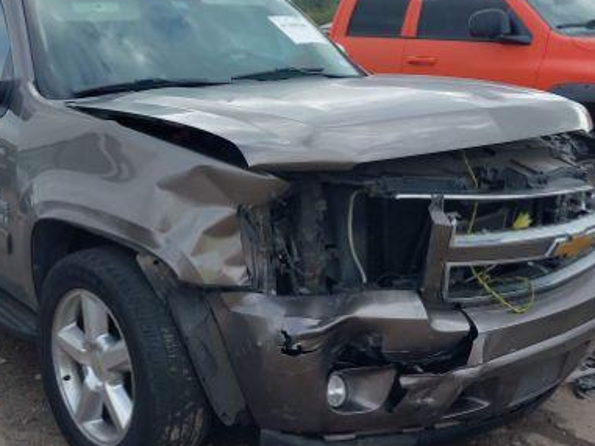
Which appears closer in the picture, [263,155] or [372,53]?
[263,155]

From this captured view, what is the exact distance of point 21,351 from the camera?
162 inches

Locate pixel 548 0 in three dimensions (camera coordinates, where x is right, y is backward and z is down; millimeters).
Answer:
(1823, -6277, -1621)

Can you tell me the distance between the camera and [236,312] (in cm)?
242

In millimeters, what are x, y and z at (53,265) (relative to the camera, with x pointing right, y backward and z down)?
(-899, -3029, 159)

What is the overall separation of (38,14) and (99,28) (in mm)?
258

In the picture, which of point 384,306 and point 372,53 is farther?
point 372,53

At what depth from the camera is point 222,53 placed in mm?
3685

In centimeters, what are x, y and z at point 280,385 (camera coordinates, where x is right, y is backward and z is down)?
(-5, -242, 47)

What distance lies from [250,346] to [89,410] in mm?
893

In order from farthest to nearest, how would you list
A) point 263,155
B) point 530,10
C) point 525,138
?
point 530,10
point 525,138
point 263,155

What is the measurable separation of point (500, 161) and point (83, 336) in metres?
1.59

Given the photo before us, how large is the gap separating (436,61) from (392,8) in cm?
77

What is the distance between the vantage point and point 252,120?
263 cm

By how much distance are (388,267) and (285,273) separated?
34cm

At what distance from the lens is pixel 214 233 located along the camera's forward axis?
2.42m

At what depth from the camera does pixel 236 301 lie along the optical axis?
2.43 m

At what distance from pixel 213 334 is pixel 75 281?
62cm

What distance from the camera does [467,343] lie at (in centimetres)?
251

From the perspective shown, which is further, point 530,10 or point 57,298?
point 530,10

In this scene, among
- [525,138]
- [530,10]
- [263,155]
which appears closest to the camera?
[263,155]

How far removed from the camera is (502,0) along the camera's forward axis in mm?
6201

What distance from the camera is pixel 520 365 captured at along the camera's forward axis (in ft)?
8.66
